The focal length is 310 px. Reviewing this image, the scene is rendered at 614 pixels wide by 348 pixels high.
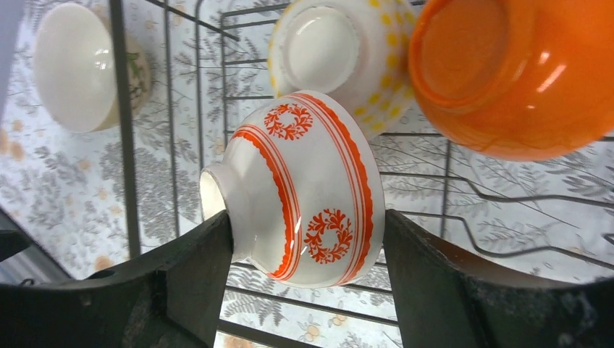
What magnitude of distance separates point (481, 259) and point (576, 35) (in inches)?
3.94

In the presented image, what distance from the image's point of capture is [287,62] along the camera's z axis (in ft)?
0.66

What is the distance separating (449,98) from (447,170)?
0.368ft

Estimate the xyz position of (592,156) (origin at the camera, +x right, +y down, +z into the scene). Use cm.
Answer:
(19.5, -1.4, 21.4)

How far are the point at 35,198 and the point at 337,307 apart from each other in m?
0.46

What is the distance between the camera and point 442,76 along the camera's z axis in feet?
0.50

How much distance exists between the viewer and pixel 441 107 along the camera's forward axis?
154 mm

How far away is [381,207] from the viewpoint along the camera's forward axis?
0.14 metres

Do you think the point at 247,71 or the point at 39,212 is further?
the point at 39,212

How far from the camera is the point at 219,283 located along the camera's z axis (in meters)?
0.12

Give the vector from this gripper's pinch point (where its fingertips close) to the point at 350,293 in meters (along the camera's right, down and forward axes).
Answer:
(0.039, 0.091, 0.145)

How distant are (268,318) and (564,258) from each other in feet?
0.89

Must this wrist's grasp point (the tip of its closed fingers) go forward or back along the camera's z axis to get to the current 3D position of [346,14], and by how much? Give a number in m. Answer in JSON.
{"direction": "forward", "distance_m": 0.035}

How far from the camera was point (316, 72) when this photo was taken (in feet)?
0.65

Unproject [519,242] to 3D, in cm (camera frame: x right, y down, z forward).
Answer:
(16.1, 5.0, 23.8)

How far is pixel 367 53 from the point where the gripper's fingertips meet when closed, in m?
0.11

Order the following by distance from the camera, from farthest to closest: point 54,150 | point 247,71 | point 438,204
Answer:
1. point 54,150
2. point 247,71
3. point 438,204

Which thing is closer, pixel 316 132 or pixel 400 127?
pixel 316 132

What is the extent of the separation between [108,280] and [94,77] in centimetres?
38.2

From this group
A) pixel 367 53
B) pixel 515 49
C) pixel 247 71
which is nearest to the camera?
pixel 515 49

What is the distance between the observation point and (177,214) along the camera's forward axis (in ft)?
1.17

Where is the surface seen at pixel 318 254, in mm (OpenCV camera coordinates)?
(4, 33, 134)

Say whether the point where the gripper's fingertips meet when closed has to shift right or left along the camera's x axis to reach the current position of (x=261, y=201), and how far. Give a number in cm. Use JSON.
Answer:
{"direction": "left", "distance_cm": 2.0}

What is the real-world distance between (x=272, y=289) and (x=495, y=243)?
0.21m

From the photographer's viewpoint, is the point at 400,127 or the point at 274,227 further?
the point at 400,127

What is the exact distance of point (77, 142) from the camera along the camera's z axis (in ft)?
1.31

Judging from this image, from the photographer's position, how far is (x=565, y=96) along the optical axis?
5.12 inches
